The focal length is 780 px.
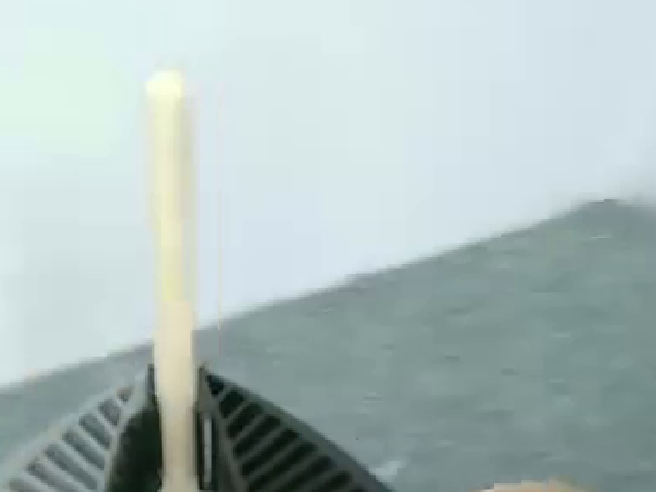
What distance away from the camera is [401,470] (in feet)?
1.538

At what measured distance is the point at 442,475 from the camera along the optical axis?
1.566 feet

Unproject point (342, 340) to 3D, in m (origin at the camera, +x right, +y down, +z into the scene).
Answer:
(0.009, 0.062, 0.521)

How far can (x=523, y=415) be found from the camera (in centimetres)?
53.3

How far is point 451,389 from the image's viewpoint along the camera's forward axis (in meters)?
0.526

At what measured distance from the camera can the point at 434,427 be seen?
500mm

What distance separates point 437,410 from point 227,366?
13.8 centimetres

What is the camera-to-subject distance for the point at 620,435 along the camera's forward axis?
551mm

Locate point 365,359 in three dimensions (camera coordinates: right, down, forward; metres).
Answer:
(0.024, 0.074, 0.516)

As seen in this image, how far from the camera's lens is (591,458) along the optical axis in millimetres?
529

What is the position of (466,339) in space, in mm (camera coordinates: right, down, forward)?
(95, 64, 560)

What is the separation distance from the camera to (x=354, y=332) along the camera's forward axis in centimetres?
52.9

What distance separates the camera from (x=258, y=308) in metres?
0.514

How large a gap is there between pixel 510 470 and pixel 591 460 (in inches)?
2.50
